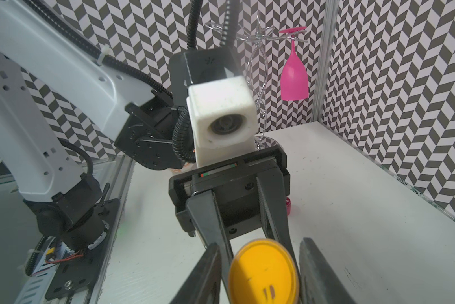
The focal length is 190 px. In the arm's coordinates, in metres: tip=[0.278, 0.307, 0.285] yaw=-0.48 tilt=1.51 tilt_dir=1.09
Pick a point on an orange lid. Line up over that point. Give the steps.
Orange lid: at (262, 269)
Going straight down, the gripper lands: below the image
Offset right in the image ≈ 0.002 m
Offset up in the image ≈ -0.014 m (as if seen from straight overhead; perspective puts the point's pixel above the landing spot)
Image right, in the arm's axes = (cos(yaw), sin(yaw)) = (cos(-0.48), sin(-0.48)) = (0.887, -0.462)
Image up, in the arm's axes = (-sin(yaw), cos(yaw)) = (0.462, 0.887)
Move = offset right × image right + offset up × image up = 0.002 × (0.887, -0.462) + (-0.014) × (0.462, 0.887) = (-0.005, -0.013) m
Target = tip + move = (0.278, 0.307) + (-0.005, -0.013) = (0.273, 0.294) m
Distance to move = √((-0.005)² + (-0.013)²) = 0.014 m
Lined up before moving (within 0.02 m)? 0.014 < 0.02, so yes
